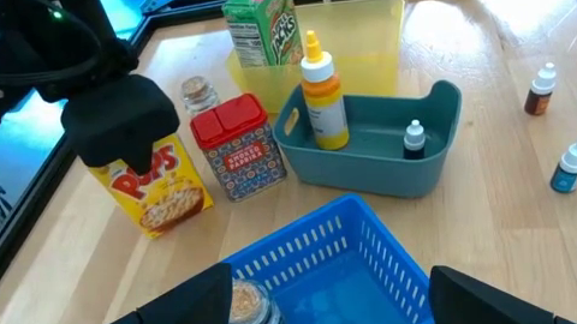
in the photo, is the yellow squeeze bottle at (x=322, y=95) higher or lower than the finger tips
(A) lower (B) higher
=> (B) higher
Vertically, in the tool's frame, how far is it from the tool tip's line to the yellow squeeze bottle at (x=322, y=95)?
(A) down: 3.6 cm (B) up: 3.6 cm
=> (B) up: 3.6 cm
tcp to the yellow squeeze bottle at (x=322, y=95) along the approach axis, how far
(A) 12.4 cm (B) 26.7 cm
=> (B) 26.7 cm
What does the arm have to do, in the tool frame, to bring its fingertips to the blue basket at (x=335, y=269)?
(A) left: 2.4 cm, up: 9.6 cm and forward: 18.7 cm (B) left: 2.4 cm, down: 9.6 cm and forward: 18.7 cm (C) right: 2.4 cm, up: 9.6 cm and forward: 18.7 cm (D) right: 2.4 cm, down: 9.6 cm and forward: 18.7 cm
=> (D) right: 2.4 cm, down: 9.6 cm and forward: 18.7 cm
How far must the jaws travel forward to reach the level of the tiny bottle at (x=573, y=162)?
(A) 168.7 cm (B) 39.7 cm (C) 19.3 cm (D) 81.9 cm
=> (C) 19.3 cm
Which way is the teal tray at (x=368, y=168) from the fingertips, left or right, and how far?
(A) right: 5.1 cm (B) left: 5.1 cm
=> (A) right: 5.1 cm
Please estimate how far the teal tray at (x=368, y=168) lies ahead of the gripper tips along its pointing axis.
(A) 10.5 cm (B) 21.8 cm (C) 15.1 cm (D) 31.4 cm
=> (B) 21.8 cm
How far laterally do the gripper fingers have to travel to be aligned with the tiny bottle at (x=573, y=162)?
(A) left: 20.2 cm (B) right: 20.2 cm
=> (B) right: 20.2 cm
